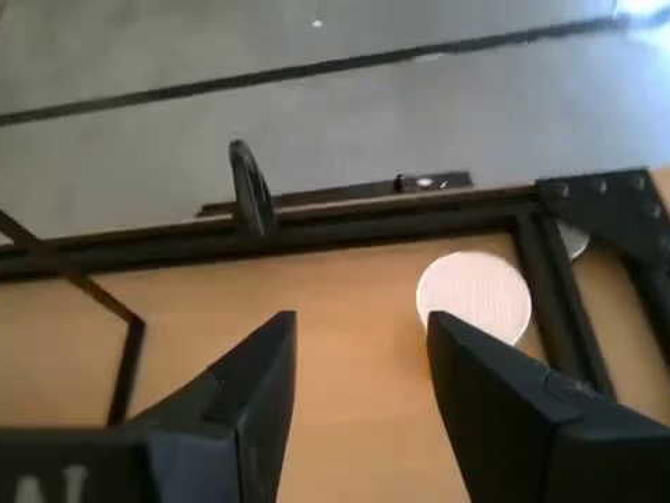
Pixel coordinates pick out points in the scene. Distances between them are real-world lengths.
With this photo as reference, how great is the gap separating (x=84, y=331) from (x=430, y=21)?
5.349ft

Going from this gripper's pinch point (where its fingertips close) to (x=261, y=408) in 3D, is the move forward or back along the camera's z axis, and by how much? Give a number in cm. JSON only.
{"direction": "back", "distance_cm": 4.2}

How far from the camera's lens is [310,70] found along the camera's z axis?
4.940ft

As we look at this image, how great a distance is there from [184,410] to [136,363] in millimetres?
223

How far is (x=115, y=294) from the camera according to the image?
28.1cm

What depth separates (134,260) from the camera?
28.4 cm

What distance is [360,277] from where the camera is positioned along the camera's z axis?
0.880 feet

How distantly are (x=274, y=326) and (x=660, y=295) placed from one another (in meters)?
0.219

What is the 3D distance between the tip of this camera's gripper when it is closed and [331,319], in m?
0.149

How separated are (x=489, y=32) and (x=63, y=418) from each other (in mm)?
1657

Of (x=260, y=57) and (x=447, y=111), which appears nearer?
(x=447, y=111)

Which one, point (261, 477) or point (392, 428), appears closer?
point (261, 477)

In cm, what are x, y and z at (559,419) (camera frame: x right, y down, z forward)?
(3.0, 2.3, 6.2)

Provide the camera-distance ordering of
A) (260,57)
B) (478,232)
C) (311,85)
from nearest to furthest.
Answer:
(478,232), (311,85), (260,57)

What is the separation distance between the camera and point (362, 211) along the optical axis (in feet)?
0.874

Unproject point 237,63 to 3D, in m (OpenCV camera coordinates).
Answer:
(-0.341, -0.660, 1.562)

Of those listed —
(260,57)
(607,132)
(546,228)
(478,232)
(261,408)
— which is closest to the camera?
(261,408)

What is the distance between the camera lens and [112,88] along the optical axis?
157.3cm

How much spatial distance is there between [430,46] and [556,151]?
56.9 cm

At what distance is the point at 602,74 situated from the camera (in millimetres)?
1376

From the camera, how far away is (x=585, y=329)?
219 mm

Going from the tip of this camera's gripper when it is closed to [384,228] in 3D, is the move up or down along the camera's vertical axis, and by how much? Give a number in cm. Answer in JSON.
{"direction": "up", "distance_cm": 3.1}

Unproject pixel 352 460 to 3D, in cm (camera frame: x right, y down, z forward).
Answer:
(0.8, 10.1, 21.9)

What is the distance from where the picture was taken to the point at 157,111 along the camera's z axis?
58.38 inches

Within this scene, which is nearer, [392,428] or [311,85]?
[392,428]

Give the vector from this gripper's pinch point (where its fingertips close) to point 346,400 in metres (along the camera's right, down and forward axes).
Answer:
(-0.001, 0.059, 0.124)

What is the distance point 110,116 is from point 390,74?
37.22 inches
